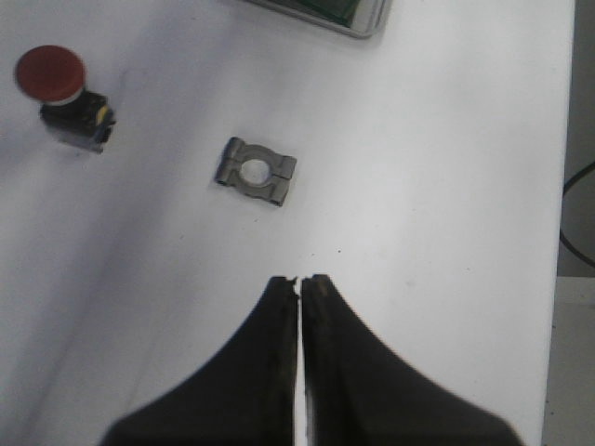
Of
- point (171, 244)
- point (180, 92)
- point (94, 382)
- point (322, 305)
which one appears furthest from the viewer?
point (180, 92)

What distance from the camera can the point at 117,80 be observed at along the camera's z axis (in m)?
0.360

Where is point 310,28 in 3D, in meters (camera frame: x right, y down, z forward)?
(0.011, -0.153, 0.402)

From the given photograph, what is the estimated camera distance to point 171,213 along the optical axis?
0.330 meters

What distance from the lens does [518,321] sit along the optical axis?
33.6cm

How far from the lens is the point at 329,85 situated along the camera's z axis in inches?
15.18

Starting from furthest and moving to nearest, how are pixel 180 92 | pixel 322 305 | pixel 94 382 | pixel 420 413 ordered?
pixel 180 92
pixel 94 382
pixel 322 305
pixel 420 413

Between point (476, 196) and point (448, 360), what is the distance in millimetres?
129

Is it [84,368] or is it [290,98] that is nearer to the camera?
[84,368]

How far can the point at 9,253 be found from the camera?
12.05 inches

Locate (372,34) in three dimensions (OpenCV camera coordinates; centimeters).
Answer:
(6.5, -14.7, 40.2)

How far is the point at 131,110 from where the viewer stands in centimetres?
35.3

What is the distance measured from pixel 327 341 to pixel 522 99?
389 mm

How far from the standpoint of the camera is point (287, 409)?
87mm

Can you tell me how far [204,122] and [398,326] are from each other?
21.1cm

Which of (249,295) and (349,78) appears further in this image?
(349,78)

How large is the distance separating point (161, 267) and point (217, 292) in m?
0.042

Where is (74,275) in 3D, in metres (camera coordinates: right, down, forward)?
(-0.149, 0.049, 0.307)

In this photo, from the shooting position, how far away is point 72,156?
1.097 feet

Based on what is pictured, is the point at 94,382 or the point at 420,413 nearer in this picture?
the point at 420,413

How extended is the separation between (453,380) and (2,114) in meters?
0.375

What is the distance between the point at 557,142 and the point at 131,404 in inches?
15.19

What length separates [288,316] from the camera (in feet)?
0.342
